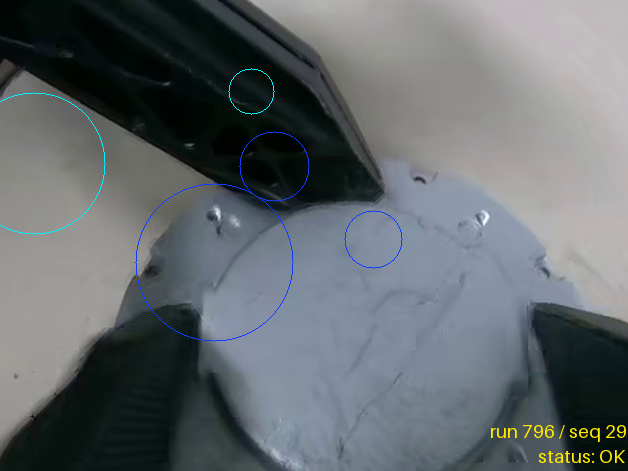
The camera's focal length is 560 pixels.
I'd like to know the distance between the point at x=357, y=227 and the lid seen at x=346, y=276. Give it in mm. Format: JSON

{"estimate_mm": 10}

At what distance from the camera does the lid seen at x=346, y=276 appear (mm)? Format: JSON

{"estimate_mm": 103}

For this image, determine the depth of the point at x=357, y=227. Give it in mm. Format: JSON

{"estimate_mm": 107}

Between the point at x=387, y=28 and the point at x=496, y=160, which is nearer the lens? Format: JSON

{"estimate": "point at x=496, y=160"}

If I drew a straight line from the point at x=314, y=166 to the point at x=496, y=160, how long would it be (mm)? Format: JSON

{"estimate_mm": 77}

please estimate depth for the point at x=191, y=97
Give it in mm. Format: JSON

{"estimate_mm": 94}

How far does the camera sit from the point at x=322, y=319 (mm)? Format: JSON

{"estimate_mm": 99}

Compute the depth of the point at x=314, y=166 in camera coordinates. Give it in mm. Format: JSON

{"estimate_mm": 108}

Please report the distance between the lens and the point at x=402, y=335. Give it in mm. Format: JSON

{"estimate_mm": 98}

